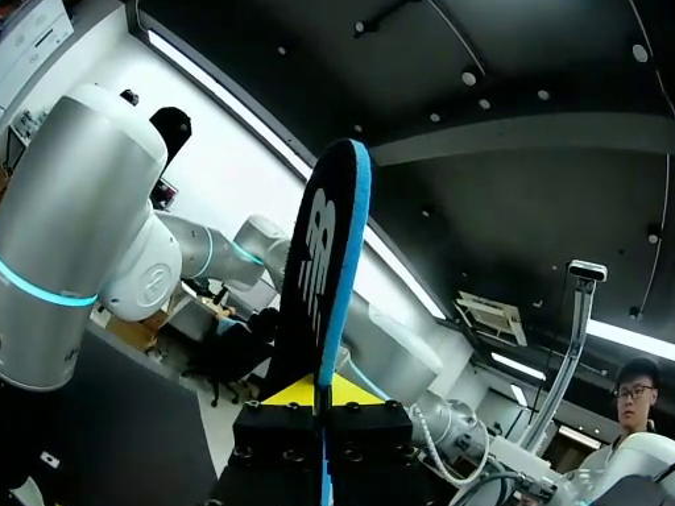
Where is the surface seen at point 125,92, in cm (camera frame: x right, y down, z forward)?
(-186.5, -149.3, 164.5)

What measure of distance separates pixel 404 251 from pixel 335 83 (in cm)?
235.8

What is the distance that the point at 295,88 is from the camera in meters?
2.810

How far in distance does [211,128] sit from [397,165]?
7.471 feet

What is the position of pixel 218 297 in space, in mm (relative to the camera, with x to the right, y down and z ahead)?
(-1246, 453, 2700)

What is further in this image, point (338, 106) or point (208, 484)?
point (338, 106)

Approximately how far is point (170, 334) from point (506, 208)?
398.5 cm

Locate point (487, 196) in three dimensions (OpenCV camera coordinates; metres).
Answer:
(1.627, -0.625, 2.679)

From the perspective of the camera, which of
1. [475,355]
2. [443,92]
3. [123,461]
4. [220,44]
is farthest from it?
[475,355]

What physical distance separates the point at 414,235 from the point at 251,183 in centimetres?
229.9

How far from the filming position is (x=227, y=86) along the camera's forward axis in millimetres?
2417

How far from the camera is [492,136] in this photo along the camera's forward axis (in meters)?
1.654

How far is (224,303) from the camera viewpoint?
2.775 meters

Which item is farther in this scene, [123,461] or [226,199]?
[226,199]

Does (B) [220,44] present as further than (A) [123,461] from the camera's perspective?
Yes

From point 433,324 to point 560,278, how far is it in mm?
2734

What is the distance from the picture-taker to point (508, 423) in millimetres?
4413

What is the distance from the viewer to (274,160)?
125.59 inches

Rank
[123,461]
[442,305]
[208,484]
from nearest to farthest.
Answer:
[123,461] < [208,484] < [442,305]

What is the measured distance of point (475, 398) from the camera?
558.9 centimetres

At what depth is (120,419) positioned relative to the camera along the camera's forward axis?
411 mm

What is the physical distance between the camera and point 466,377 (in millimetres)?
5149

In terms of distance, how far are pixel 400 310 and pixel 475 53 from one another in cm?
382.1
